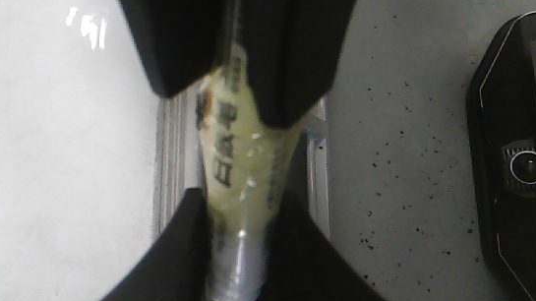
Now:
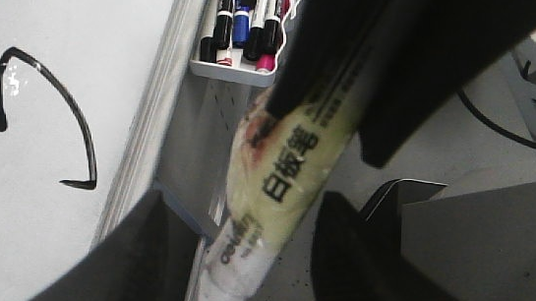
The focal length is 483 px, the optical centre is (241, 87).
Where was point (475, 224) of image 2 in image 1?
out of view
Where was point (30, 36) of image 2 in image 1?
out of view
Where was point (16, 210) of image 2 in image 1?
[46, 186]
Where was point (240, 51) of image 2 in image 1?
out of view
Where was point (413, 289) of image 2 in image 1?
on the gripper
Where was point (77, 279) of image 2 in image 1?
on the gripper
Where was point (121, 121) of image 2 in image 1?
hidden
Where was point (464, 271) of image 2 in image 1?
out of view
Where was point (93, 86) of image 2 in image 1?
[94, 17]
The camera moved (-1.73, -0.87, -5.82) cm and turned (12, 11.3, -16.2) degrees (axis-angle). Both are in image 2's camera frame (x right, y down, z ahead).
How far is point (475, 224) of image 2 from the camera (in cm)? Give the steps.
Match in image 1: out of view, so can't triangulate
Estimated depth: about 65.6 cm
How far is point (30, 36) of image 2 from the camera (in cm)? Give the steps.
Match in image 1: out of view, so can't triangulate
Estimated depth: about 22.4 cm
